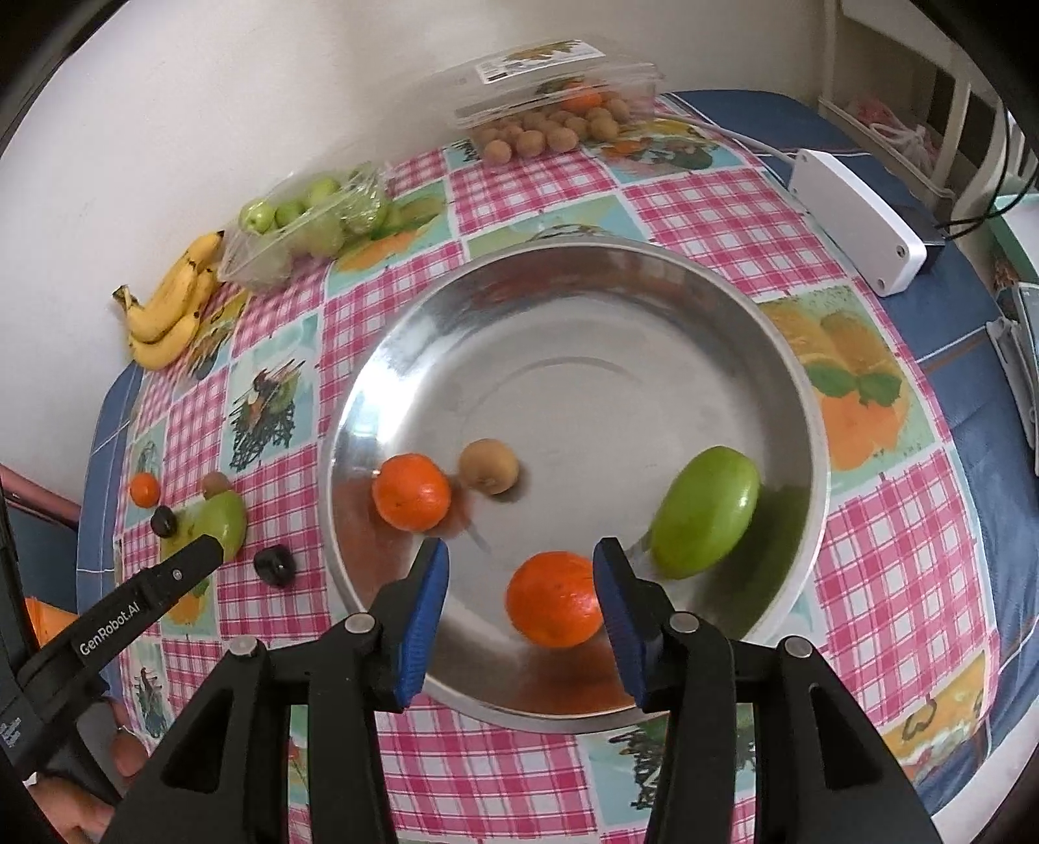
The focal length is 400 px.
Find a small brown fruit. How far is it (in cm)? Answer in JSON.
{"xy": [488, 467], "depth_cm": 17.9}
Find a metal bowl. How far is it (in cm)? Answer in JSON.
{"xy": [611, 358], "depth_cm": 20.5}
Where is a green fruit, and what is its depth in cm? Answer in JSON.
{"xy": [708, 505], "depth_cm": 13.8}
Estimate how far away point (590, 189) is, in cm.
25.4
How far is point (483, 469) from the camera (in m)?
0.179
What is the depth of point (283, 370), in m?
0.280
